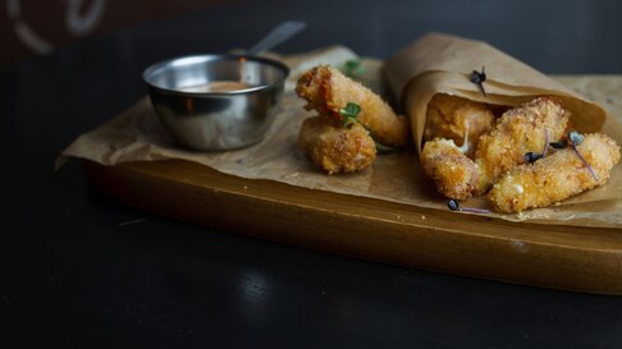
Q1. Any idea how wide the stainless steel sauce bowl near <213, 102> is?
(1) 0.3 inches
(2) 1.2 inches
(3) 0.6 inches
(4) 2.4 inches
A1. 4

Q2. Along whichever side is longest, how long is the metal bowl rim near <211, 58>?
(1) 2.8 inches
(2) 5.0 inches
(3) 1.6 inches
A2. 1

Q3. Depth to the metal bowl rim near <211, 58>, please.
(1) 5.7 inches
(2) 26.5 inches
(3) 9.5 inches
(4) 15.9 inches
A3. 2

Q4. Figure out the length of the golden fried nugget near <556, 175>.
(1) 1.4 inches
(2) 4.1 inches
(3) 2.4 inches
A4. 3

